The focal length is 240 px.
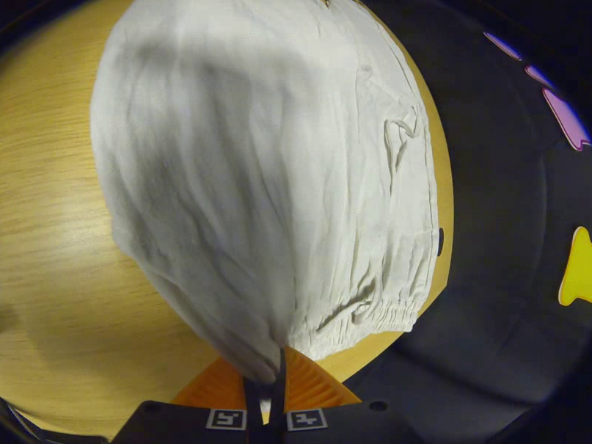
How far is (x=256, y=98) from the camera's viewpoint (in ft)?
0.422

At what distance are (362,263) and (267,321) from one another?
10.0 cm

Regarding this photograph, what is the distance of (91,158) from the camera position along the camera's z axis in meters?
0.074

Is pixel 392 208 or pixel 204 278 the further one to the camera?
pixel 392 208

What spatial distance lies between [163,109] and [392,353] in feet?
2.181

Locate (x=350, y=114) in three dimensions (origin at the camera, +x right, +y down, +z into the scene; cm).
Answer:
(5.2, -11.1, 18.9)

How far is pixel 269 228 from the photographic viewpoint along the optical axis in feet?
0.441

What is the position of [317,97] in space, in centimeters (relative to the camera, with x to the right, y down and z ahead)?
(2.0, -11.2, 16.1)

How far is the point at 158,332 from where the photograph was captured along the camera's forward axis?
3.64 inches

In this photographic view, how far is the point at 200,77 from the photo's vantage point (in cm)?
10.5

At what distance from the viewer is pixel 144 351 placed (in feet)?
0.280

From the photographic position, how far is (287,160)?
144 millimetres

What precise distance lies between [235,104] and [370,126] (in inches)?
5.82

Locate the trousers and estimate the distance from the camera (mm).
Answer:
(261, 165), 132 mm

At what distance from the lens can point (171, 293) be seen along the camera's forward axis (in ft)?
0.316

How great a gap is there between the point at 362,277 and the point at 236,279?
116mm

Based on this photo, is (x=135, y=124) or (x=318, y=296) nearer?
(x=135, y=124)

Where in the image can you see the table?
(34, 216)

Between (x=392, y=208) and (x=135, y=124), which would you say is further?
(x=392, y=208)
